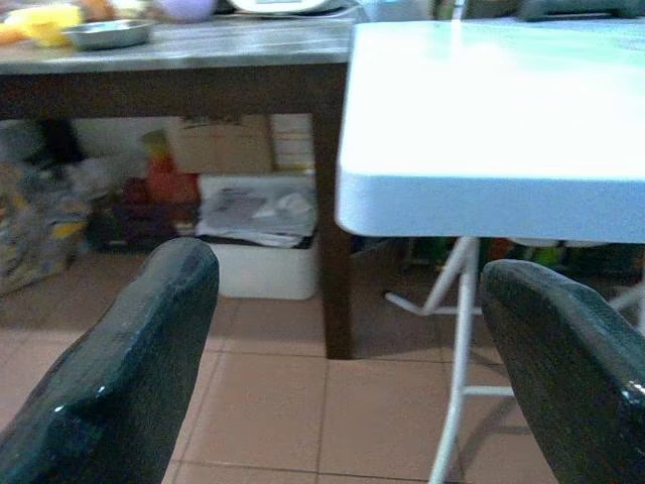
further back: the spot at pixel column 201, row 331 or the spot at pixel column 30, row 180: the spot at pixel column 30, row 180
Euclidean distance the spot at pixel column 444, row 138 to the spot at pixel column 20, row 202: 1.325 meters
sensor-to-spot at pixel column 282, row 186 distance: 1.193 meters
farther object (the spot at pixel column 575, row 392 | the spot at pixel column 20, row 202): the spot at pixel column 20, row 202
